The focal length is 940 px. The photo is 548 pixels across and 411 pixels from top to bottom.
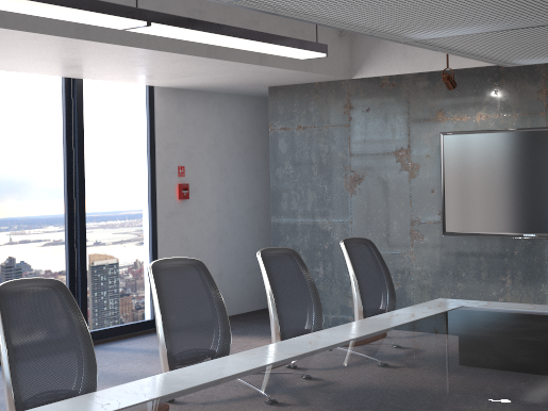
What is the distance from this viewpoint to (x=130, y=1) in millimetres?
6723

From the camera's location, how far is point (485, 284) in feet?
28.8

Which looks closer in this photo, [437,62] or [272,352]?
[272,352]

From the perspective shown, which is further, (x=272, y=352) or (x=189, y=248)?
(x=189, y=248)

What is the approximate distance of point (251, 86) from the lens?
9.96m

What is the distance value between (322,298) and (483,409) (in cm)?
636

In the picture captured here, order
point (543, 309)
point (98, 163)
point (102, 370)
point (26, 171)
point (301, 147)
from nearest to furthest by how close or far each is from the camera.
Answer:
point (543, 309) < point (102, 370) < point (26, 171) < point (98, 163) < point (301, 147)

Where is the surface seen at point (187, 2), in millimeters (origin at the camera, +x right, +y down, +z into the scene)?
(-671, -1580, 7277)

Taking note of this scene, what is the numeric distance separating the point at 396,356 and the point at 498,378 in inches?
23.5

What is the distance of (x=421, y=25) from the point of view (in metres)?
4.75

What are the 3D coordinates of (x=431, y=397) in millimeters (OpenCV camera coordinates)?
(576, 706, 3565)

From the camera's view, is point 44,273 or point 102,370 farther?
point 44,273

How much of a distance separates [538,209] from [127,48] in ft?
12.7

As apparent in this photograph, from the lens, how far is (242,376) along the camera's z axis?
3958 millimetres

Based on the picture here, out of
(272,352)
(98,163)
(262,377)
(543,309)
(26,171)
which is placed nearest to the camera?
(262,377)

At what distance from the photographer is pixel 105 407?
342 cm

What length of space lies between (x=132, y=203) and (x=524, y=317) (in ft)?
16.3

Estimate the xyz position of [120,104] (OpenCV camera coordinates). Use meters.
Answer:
(-1.54, -1.01, 9.39)

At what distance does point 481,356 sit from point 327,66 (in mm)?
5121

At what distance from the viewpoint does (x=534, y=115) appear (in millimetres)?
8483

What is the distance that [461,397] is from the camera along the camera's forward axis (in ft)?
11.7

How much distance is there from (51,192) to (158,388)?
529 centimetres

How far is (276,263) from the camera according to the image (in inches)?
213
